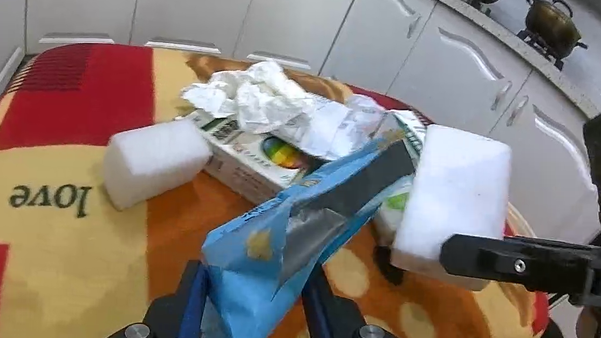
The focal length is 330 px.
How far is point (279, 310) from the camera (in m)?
0.09
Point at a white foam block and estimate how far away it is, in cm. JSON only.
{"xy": [145, 162], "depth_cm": 17.1}
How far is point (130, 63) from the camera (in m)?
0.31
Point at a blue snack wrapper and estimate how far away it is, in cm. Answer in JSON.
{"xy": [262, 257], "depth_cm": 9.5}
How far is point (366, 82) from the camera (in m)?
1.28
